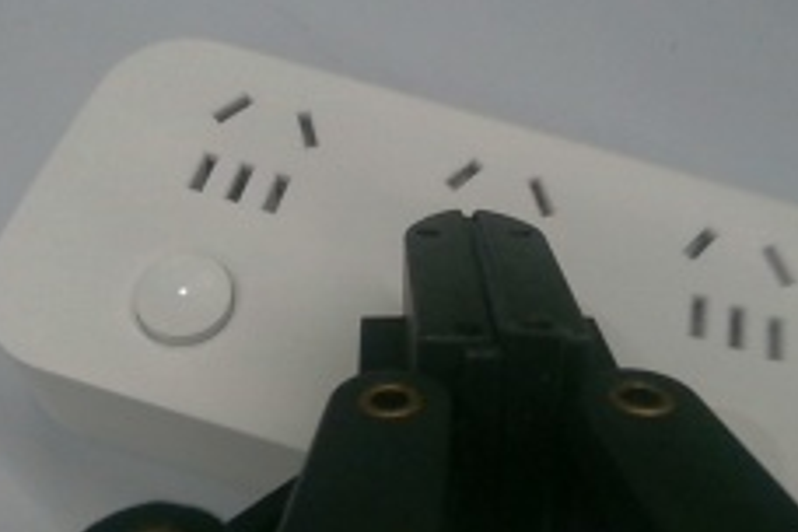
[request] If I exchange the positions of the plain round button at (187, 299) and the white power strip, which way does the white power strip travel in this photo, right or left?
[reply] left
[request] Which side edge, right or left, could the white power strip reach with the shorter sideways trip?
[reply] right
